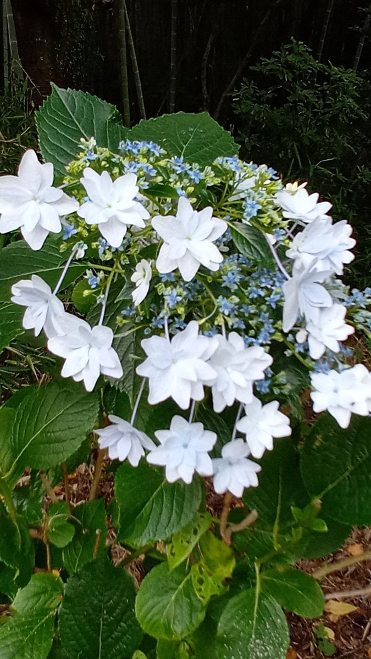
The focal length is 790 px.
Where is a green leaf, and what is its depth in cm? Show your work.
Pixel: (120, 342)
Opposite edges: (112, 288), (132, 398)
Apparent span = sqrt((132 - 112)^2 + (398 - 288)^2) = 112 px
Physical span: about 7.1 cm
Distance from the camera = focal length * physical span / apparent span = 790 * 7.1 / 112 = 50.1 cm
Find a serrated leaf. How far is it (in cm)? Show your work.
Pixel: (187, 137)
Opposite edges: (134, 126), (237, 148)
Apparent span = sqrt((237 - 134)^2 + (148 - 126)^2) = 105 px
Physical span: about 7.9 cm
Distance from the camera = focal length * physical span / apparent span = 790 * 7.9 / 105 = 59.4 cm
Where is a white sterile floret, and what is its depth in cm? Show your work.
Pixel: (189, 240)
Opposite edges: (180, 273), (197, 211)
Apparent span = sqrt((197 - 180)^2 + (273 - 211)^2) = 64 px
Physical span: about 3.7 cm
Distance from the camera = focal length * physical span / apparent span = 790 * 3.7 / 64 = 45.7 cm
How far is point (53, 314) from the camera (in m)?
0.47
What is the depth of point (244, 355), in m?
0.45
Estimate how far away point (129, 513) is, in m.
0.57
